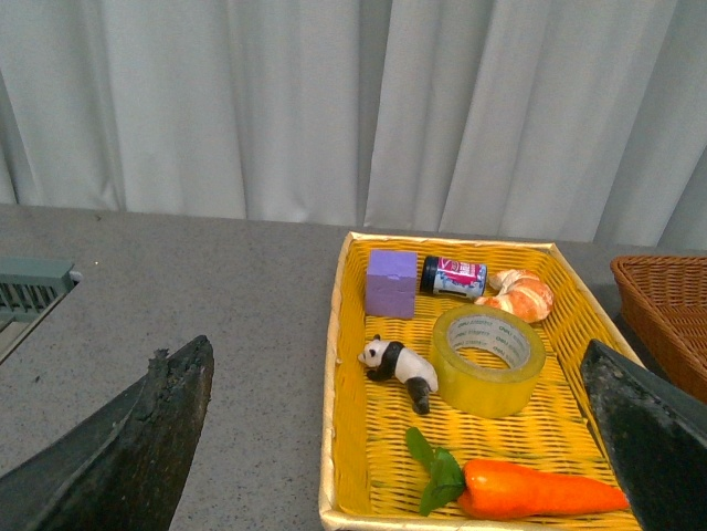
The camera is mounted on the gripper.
**Question:** Find the real distance, not the image one, between the surface at [147, 397] and the surface at [471, 395].
A. 379 millimetres
B. 191 millimetres
C. 97 millimetres
D. 749 millimetres
**Answer:** A

**Question:** depth of the surface at [510, 134]
A. 1306 millimetres
B. 642 millimetres
C. 316 millimetres
D. 2656 millimetres
**Answer:** B

**Question:** Is the surface at [147, 397] nearer to the camera than the surface at [675, 371], or the other way round?
A. the surface at [147, 397]
B. the surface at [675, 371]
**Answer:** A

**Question:** how far between the surface at [183, 132] and the surface at [675, 371]
A. 342 millimetres
B. 699 millimetres
**Answer:** B

**Question:** Depth reading at the surface at [183, 132]?
A. 393 millimetres
B. 660 millimetres
C. 234 millimetres
**Answer:** B

**Question:** is the surface at [521, 170] closer than 300 millimetres to the camera
A. No
B. Yes
**Answer:** A

